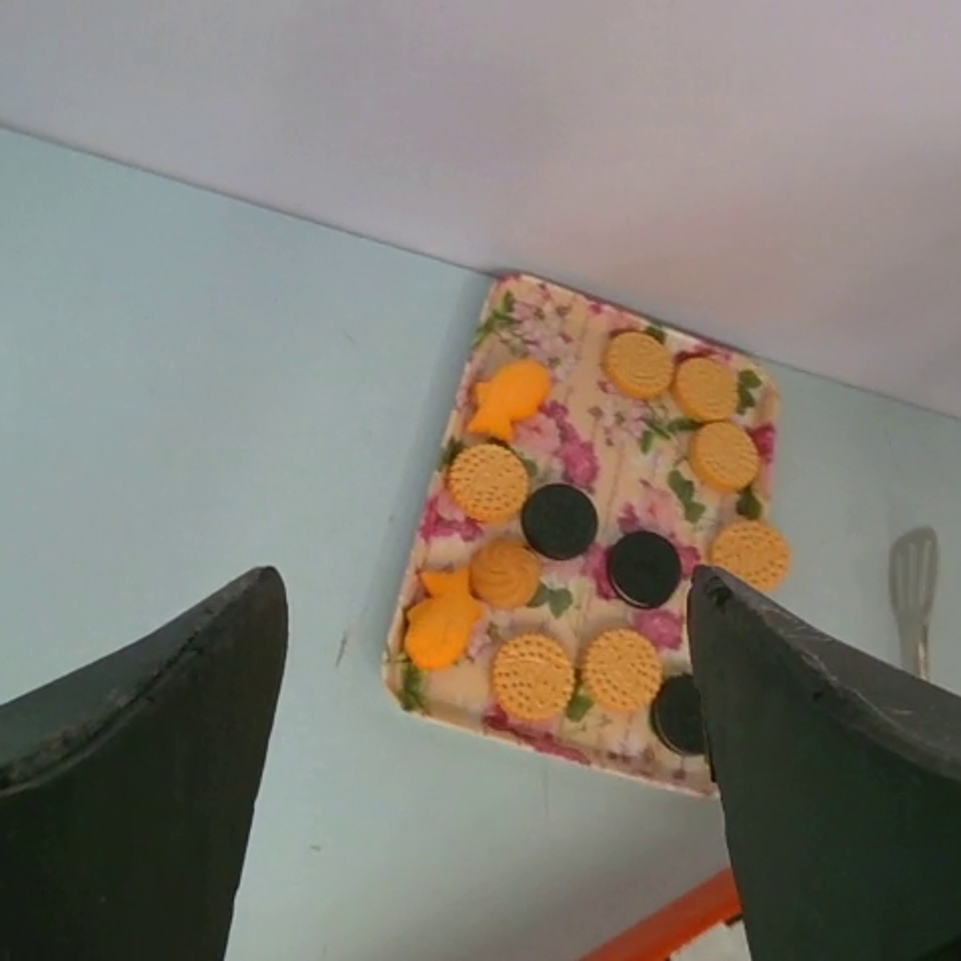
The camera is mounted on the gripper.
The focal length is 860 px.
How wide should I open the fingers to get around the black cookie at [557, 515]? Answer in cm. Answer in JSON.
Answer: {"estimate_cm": 4.7}
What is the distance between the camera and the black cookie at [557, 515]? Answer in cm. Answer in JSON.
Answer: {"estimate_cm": 51.0}
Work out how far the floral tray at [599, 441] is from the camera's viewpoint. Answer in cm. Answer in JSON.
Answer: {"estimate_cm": 55.1}
